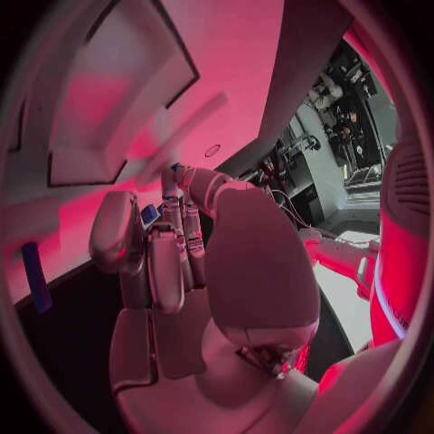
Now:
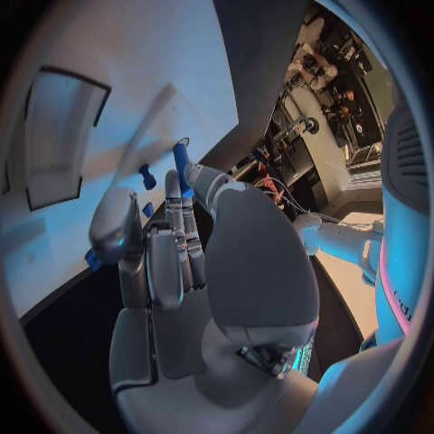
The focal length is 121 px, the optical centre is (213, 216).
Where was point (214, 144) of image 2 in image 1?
[233, 153]
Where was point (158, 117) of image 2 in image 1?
[205, 120]
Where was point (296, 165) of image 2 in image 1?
[296, 180]
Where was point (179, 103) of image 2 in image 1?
[224, 111]
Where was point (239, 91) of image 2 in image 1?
[267, 110]
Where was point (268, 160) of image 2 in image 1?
[273, 173]
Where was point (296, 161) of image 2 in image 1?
[296, 176]
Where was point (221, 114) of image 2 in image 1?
[248, 127]
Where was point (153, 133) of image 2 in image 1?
[195, 133]
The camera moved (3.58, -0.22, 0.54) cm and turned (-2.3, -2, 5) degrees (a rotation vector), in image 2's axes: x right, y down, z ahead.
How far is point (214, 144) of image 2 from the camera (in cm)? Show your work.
Same point in image 1: (233, 153)
Lens distortion: too large to triangulate
Depth ≈ 21.6 cm
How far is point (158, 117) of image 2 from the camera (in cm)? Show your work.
Same point in image 1: (205, 120)
Lens distortion: too large to triangulate
Depth ≈ 8.2 cm
